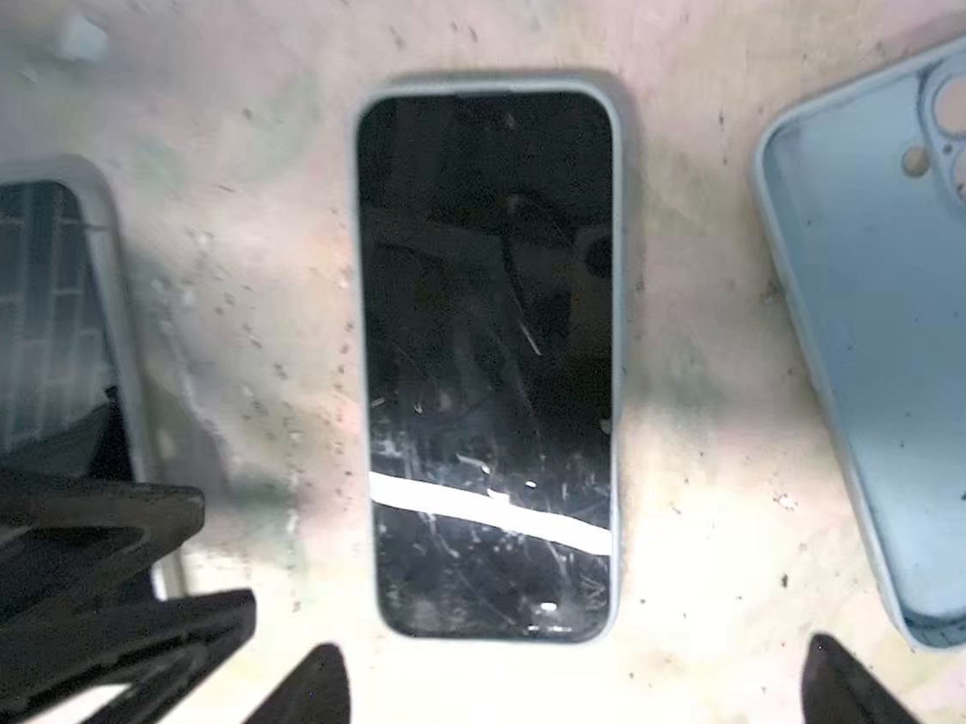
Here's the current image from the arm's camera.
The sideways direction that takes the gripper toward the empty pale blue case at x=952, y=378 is right.
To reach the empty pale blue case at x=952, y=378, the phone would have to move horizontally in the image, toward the right.
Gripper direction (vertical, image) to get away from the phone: down.
